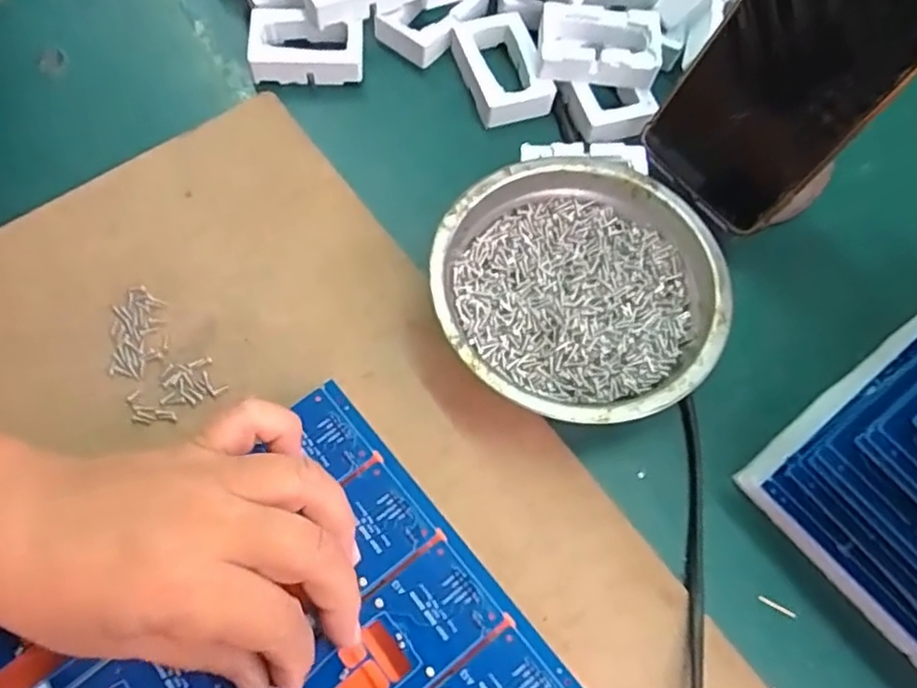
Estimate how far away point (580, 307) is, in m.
0.283
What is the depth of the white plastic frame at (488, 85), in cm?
36.4
